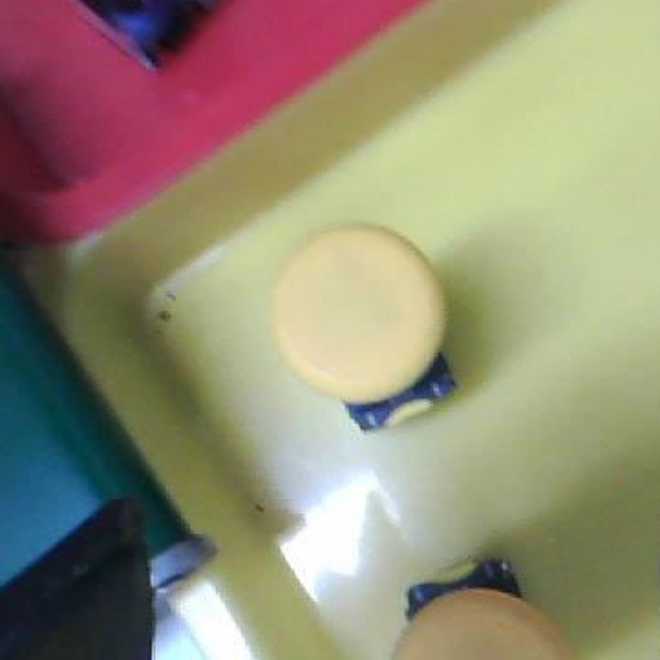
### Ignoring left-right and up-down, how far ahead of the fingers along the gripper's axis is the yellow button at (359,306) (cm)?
8.4 centimetres

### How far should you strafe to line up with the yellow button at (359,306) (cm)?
1.3 centimetres to the left

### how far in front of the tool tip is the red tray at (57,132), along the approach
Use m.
0.187 metres

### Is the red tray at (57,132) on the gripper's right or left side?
Left

